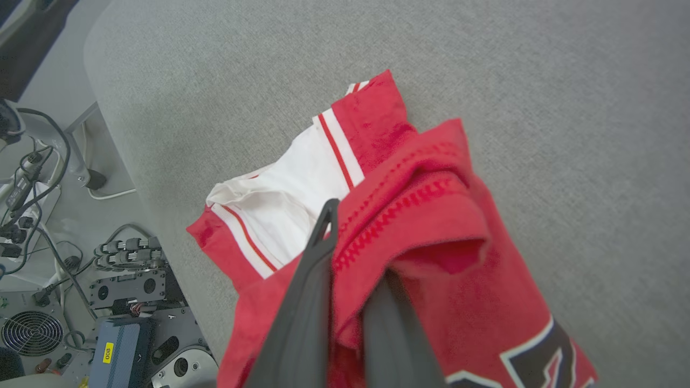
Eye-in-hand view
1. Checking: how far is the surface at (271, 42) from the surface at (574, 285), in mm?
307 millimeters.
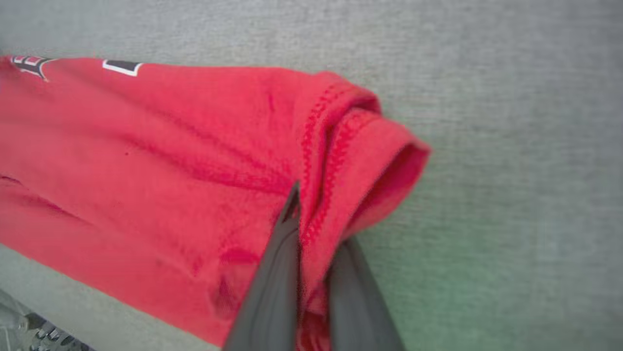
2. Checking: how far is the surface at (216, 183) from the surface at (48, 287), in mm?
163 millimeters.
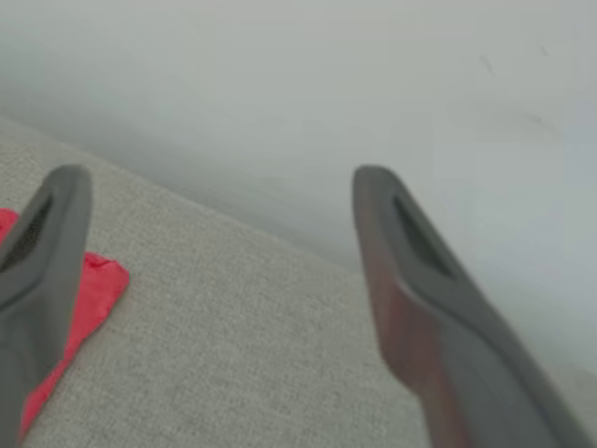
3. Checking: how far is the surface at (293, 374) from the surface at (461, 428), in mm?
293 millimeters.
